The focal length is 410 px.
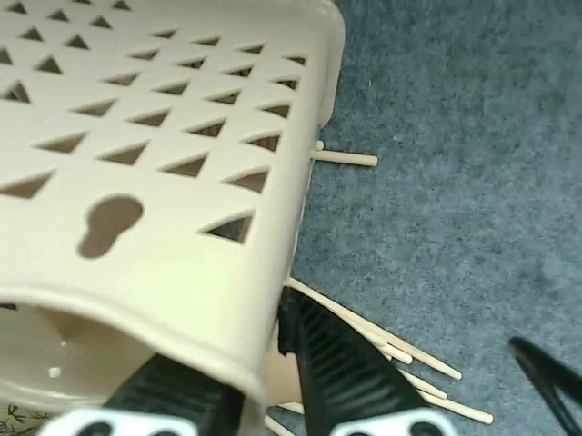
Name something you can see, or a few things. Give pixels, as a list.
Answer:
- black cable (546, 372)

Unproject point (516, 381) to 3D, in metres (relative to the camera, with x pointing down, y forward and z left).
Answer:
(0.100, 0.252, -0.132)

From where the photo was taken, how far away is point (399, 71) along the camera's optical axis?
0.225m

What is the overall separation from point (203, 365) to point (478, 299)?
20.3 centimetres

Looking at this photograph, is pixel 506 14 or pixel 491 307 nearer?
pixel 506 14

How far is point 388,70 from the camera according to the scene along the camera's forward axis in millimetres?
225

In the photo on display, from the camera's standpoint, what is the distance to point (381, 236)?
240 mm

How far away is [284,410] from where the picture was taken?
263 millimetres

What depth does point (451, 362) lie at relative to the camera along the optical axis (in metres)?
0.252

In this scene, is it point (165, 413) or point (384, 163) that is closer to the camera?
point (165, 413)

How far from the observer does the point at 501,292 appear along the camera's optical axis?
0.243m

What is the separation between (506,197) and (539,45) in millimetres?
82

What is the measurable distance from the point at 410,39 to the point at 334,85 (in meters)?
0.048

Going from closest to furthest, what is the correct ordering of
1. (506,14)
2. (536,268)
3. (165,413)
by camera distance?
(165,413) < (506,14) < (536,268)

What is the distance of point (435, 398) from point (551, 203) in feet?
0.441

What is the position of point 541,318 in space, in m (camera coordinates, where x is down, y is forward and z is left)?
(0.059, 0.244, -0.142)

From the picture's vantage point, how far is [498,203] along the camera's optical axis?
0.233 meters

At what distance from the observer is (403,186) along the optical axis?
0.768 ft
